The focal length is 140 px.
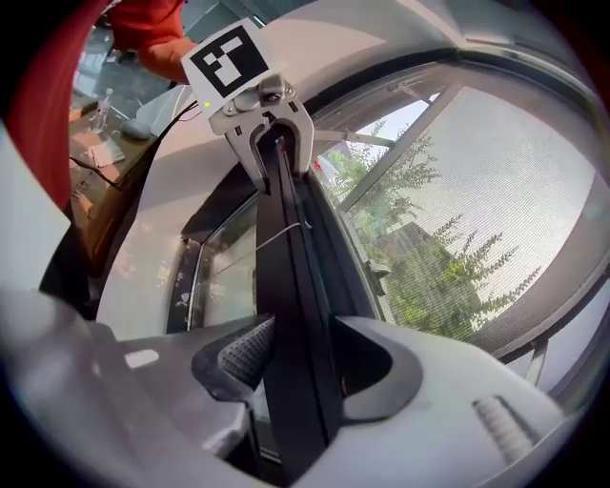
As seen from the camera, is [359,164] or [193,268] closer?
[359,164]

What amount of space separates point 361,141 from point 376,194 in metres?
0.201

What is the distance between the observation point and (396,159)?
0.420 metres

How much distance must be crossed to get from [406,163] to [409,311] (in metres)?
0.476

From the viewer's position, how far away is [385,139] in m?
0.399

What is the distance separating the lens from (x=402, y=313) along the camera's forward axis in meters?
0.353

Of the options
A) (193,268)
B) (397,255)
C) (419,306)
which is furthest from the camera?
(193,268)

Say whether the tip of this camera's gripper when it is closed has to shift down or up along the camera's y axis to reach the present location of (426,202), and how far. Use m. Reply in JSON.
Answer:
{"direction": "up", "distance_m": 0.175}

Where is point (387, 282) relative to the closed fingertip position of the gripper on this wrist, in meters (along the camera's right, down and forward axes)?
(0.268, 0.069, 0.304)

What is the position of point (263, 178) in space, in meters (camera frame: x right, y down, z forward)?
(-0.054, -0.086, 0.176)

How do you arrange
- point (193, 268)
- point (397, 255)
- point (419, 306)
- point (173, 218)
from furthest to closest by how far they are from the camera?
point (193, 268), point (173, 218), point (397, 255), point (419, 306)

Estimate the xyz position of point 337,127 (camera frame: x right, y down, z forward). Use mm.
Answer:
(103, -361, 369)

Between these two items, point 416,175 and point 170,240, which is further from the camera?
point 170,240

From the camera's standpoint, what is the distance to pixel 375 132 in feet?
1.263

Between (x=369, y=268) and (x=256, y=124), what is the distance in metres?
0.468

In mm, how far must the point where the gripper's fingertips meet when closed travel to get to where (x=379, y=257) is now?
438

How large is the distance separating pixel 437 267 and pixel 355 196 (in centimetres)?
39.8

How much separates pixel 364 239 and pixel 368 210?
4.61 inches

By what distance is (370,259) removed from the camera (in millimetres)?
471

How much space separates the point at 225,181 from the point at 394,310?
2.267 ft

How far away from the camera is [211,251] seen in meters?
0.703

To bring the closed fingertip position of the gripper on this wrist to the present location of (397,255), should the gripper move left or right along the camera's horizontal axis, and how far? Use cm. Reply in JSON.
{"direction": "right", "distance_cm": 30.0}

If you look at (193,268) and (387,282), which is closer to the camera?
(387,282)

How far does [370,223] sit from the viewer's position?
0.512 m

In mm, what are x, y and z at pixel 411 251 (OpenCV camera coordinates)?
(318, 21, 373)

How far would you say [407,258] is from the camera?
1.245ft

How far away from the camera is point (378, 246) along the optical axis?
468 millimetres
